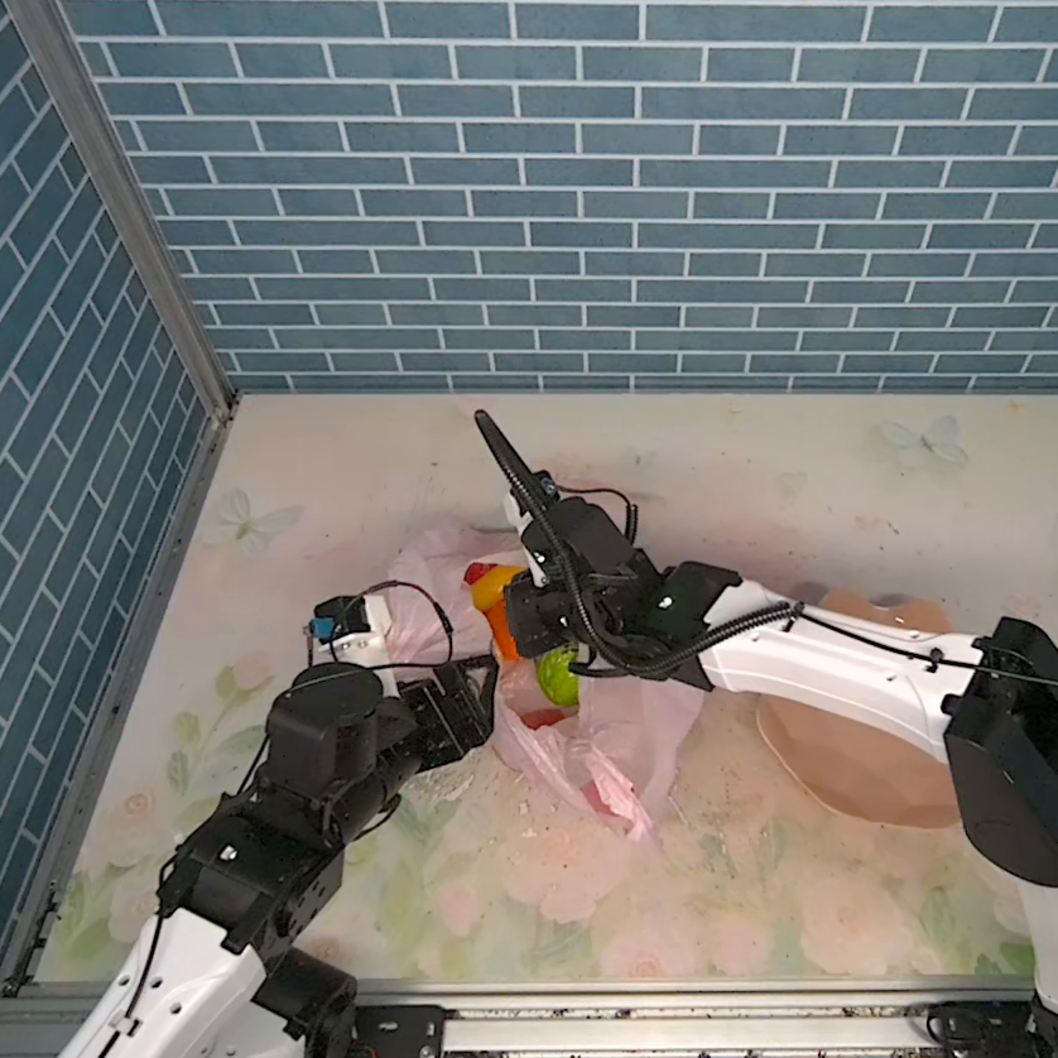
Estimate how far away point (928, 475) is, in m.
1.17
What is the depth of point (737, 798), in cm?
89.6
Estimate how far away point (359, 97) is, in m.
0.95
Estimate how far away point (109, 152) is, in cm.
97.4
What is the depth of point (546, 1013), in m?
0.78
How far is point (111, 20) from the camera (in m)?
0.89
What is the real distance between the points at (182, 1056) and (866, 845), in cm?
58.8
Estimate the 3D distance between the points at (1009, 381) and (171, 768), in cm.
111.4
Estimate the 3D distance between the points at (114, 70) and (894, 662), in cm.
93.0
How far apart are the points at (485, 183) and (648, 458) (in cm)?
37.9
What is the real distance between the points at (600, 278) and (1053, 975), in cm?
83.0
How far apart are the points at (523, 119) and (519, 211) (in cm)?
11.3
